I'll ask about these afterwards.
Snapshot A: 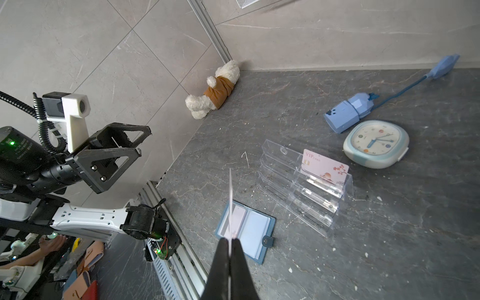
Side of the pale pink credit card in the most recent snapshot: right.
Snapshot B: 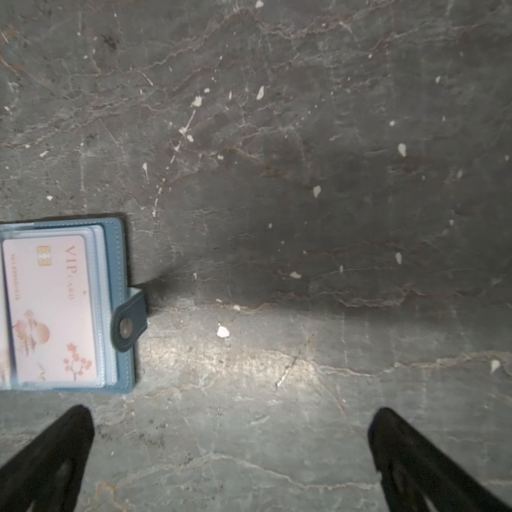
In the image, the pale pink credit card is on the left.
